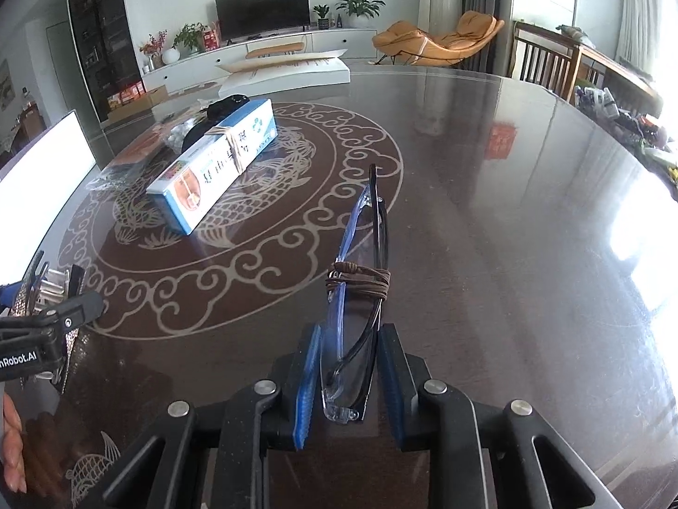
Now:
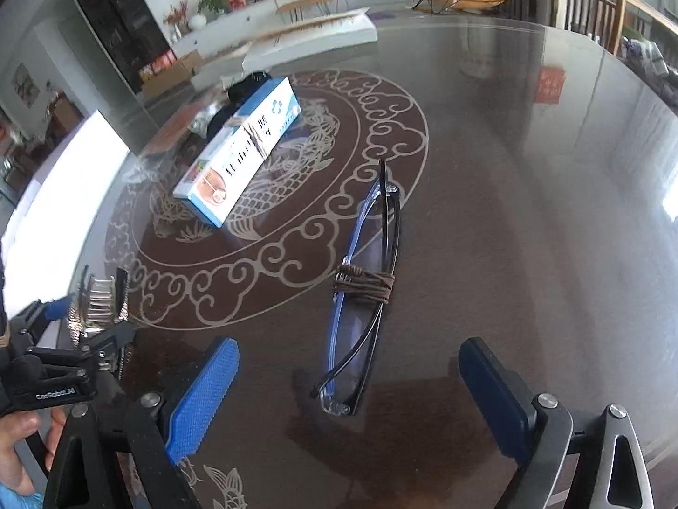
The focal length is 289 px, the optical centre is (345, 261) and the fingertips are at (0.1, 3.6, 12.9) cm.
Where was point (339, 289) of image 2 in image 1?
[335, 286]
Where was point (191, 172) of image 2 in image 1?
[169, 171]
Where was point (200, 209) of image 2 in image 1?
[173, 210]
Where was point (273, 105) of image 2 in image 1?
[255, 122]
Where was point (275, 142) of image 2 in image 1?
[250, 159]
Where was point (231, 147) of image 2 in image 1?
[211, 153]
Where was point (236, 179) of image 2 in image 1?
[211, 187]
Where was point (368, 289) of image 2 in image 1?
[366, 283]
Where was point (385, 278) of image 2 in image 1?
[383, 274]
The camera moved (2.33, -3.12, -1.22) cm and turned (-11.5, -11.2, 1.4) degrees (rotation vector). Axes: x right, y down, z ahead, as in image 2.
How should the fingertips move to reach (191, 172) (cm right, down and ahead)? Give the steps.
In image 1: (169, 171)
Lens distortion: significant, but it mostly cancels in the depth
Without the rotation = (169, 171) rotated by (11.5, 11.2, -1.4) degrees = (226, 118)
Shift in y = 118 - 172 = -54 px
Pixels from centre = 118 - 261 = -143 px
Depth = (focal length * move down - pixels from centre * move ahead) / shift = (289 * (-3.12) - (-143) * (-1.22)) / (-54) = (-901.68 - 174.46) / (-54) = -1076.14 / (-54) = 19.9 cm
Right of the camera ~ -12.2 cm
Down from the camera ~ -7.1 cm
From the fingertips = (right, down, depth) - fingertips = (-12.2, -7.1, 19.9) - (0.1, 3.6, 12.9) = (-12.3, -10.7, 7.0) cm
Between the fingers? no
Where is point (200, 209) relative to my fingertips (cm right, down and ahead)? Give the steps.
In image 1: (173, 210)
Lens distortion: significant, but it mostly cancels in the depth
Without the rotation = (173, 210) rotated by (11.5, 11.2, -1.4) degrees = (234, 158)
Shift in y = 158 - 209 = -51 px
Pixels from centre = 158 - 261 = -103 px
Depth = (focal length * move down - pixels from centre * move ahead) / shift = (289 * (-3.12) - (-103) * (-1.22)) / (-51) = (-901.68 - 125.66) / (-51) = -1027.34 / (-51) = 20.1 cm
Right of the camera ~ -11.2 cm
Down from the camera ~ -4.0 cm
From the fingertips = (right, down, depth) - fingertips = (-11.2, -4.0, 20.1) - (0.1, 3.6, 12.9) = (-11.3, -7.6, 7.2) cm
Between the fingers? no
